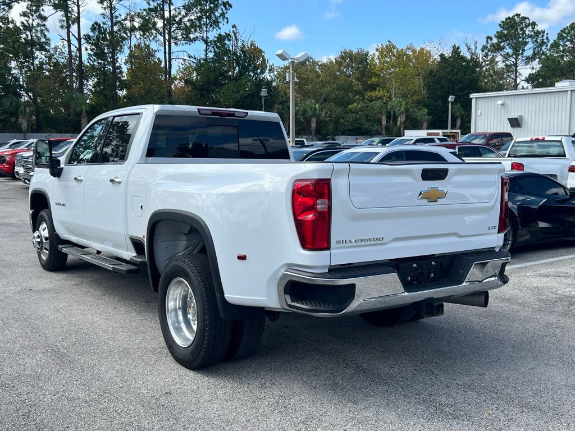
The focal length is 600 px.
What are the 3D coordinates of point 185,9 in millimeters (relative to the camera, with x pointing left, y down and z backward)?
(8129, -16414, -47969)

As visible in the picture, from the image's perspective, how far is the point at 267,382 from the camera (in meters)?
4.20

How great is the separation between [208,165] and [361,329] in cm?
214

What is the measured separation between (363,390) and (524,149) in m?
12.7

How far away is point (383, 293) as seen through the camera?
3.75m

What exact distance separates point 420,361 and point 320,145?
26.1 meters

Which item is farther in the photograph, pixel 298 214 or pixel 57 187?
pixel 57 187

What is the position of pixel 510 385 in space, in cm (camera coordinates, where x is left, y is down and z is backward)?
(-154, 117, -415)

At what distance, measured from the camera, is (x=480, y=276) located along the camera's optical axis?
4.34m

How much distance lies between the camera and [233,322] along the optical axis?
14.1 ft

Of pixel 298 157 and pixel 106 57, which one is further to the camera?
pixel 106 57

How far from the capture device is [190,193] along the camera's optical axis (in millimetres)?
4359

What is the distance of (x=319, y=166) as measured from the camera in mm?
3576

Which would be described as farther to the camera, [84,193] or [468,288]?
[84,193]

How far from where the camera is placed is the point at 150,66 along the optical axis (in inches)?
1828

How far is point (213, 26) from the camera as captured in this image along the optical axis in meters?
49.8

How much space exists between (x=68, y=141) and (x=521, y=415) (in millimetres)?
18979

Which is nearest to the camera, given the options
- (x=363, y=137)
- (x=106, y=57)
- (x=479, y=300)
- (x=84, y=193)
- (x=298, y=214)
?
(x=298, y=214)

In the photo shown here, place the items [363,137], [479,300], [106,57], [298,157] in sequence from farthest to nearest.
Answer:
[363,137], [106,57], [298,157], [479,300]

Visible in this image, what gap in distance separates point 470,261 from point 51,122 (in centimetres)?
4803

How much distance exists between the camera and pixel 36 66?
4959 cm

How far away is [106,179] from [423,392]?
11.5ft

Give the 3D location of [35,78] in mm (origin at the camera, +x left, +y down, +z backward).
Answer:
(20178, -11000, -48188)
